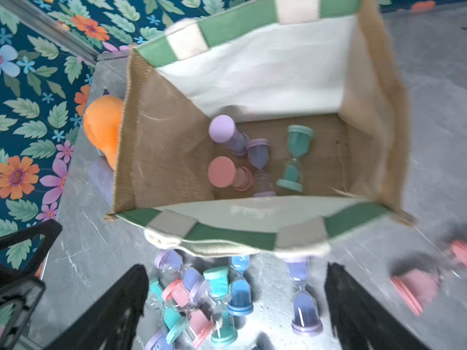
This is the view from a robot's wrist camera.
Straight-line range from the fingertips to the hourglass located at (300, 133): 30.6 cm.
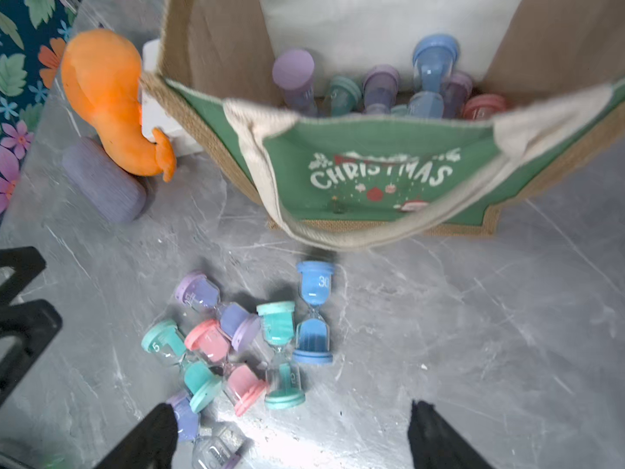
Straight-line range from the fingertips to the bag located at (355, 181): 15.5 cm.
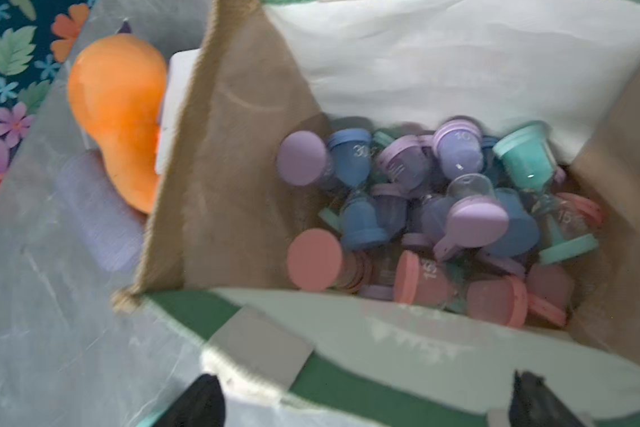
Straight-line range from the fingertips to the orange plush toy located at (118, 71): 42.8 cm.
